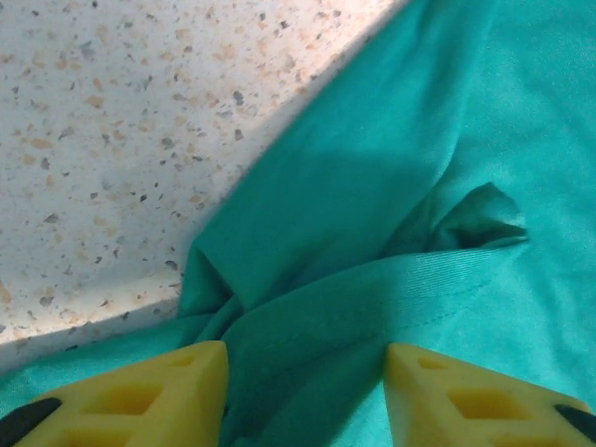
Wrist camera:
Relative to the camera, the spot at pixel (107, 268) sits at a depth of 11.6 cm.
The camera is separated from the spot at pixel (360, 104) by 13.5 cm.
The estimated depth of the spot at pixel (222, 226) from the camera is 11.8 cm.
